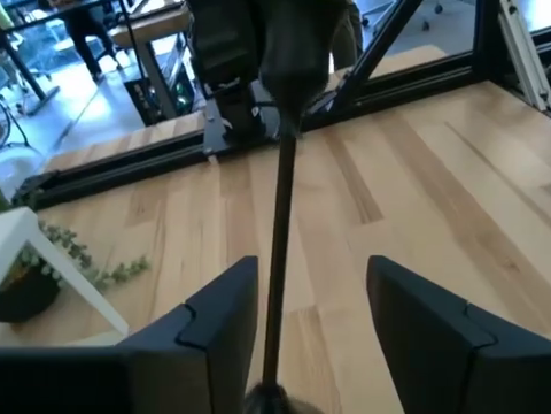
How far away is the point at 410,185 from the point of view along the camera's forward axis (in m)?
0.408

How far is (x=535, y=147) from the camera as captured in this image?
0.401 meters

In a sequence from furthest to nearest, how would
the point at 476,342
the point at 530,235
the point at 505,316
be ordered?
the point at 530,235, the point at 505,316, the point at 476,342

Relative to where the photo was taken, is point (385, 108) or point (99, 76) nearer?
point (385, 108)

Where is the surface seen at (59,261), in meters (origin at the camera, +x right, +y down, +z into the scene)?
(-0.167, 0.042, 0.288)

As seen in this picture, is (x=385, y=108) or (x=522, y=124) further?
(x=385, y=108)

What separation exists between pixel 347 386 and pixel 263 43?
23.8 cm

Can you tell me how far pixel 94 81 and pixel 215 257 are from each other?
158.49 inches

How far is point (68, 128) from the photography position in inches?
127.30

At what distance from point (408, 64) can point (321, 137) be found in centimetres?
20.6

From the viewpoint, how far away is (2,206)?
38.6 centimetres

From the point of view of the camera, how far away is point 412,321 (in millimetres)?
77

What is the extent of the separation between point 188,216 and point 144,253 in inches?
2.77

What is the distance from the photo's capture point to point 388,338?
0.089 meters

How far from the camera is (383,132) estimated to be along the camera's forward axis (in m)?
0.501

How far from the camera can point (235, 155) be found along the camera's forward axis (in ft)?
1.831

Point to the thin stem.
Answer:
[279,230]

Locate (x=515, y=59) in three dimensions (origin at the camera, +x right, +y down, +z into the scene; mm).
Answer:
(308, -189, 469)
